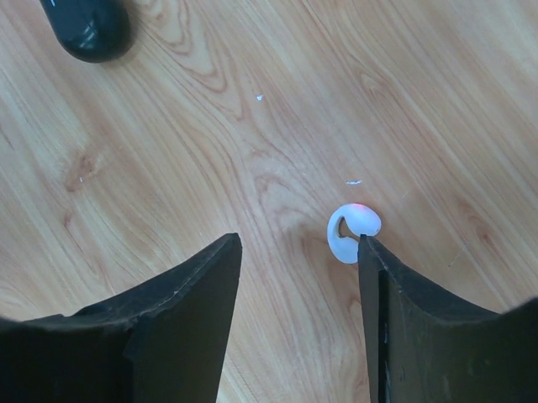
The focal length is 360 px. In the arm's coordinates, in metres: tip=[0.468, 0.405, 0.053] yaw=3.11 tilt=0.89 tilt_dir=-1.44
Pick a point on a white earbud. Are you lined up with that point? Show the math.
White earbud: at (363, 222)
Spot straight below the gripper: (310, 235)
Gap right in the image ≈ 0.026 m
Gap up in the image ≈ 0.007 m
Image right, in the arm's axes = (cos(yaw), sin(yaw)) = (cos(3.11), sin(3.11)) = (-1.000, 0.032)
Image up, in the arm's axes = (-sin(yaw), cos(yaw)) = (-0.032, -1.000)
Move = gap right × image right + gap up × image up = 0.026 × (-1.000, 0.032) + 0.007 × (-0.032, -1.000) = (-0.026, -0.006) m
New position = tip + move = (0.468, 0.405) + (-0.026, -0.006) = (0.442, 0.399) m
Length of the move = √((-0.026)² + (-0.006)²) = 0.027 m
Lined up (within 0.02 m)? 0.027 ≥ 0.02, so no
